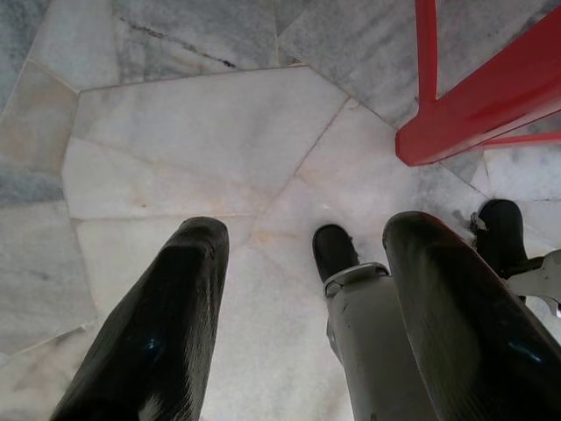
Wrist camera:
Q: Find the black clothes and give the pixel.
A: The camera can't see the black clothes from here.
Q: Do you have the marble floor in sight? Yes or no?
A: Yes
